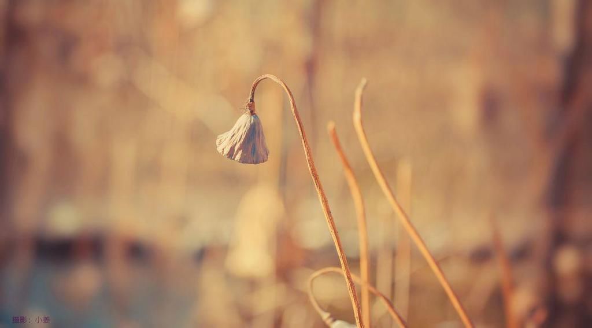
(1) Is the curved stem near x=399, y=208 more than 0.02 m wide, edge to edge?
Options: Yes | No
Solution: No
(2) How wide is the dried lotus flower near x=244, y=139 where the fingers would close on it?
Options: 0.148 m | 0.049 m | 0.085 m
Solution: 0.085 m
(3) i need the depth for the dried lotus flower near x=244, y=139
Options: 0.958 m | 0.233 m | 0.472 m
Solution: 0.958 m
